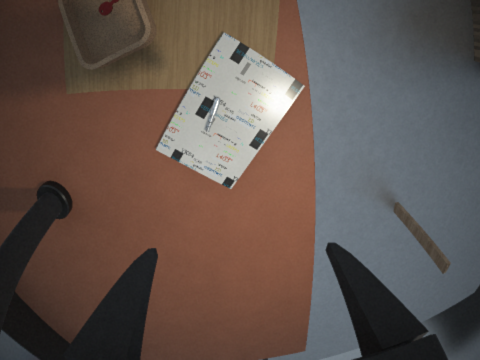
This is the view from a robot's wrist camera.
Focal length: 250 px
1. Am I to the right of the key at <106, 7>, meaning I should slide left? (Y/N)
Y
2. Gripper pointing at the surface at <248, 86> with under 3 cm of offset from its axis? (Y/N)
N
3. is it lined up with the book at <237, 116> within 0.68 cm or not
(Y/N)
N
4. From where the fingers are now, what move reaches the plug at <213, 113>? Give all three directions. (Unit: cm) Count left and down and forward as positive.
(2.2, -0.1, 28.8)
5. Estimate the left/right move needed to align the gripper with the tray at <107, 30>. (Unit: cm) Positive means left.
19.2
6. The gripper should point straight at the surface at <177, 36>. How far must it move in each in-plane direction (cm)? Count left and down as positive.
(7.7, -12.5)
